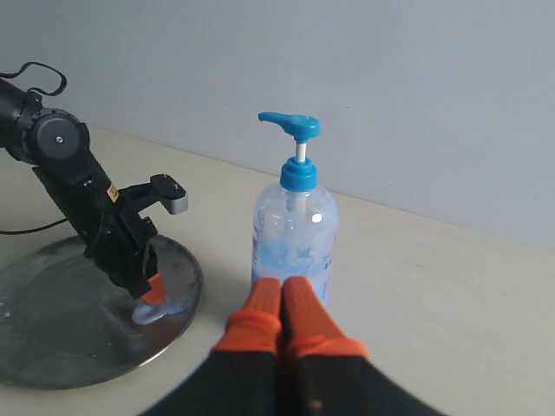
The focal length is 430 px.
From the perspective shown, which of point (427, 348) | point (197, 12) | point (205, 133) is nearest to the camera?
point (427, 348)

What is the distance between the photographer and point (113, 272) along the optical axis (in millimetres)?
452

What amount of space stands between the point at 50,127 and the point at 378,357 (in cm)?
40.9

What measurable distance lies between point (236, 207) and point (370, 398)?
679 millimetres

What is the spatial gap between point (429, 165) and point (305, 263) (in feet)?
1.22

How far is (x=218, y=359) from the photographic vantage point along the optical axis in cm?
7.8

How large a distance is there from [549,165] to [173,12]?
65.8 centimetres

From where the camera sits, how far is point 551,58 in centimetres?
55.5

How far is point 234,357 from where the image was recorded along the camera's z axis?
0.256ft

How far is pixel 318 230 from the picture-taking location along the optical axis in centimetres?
41.0

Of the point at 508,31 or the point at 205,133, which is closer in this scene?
the point at 508,31

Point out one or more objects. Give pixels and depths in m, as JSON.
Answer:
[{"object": "grey wall", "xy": [390, 86], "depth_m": 0.663}, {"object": "bottle", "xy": [293, 226], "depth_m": 0.406}]

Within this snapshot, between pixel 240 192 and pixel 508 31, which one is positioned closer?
pixel 508 31

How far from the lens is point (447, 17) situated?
58.5cm

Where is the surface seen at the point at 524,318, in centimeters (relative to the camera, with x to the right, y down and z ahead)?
(31.3, 16.1, 54.5)

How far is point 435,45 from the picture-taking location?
1.995 ft

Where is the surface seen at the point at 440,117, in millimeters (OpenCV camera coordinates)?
(248, -112, 652)

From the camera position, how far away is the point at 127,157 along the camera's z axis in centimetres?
88.0
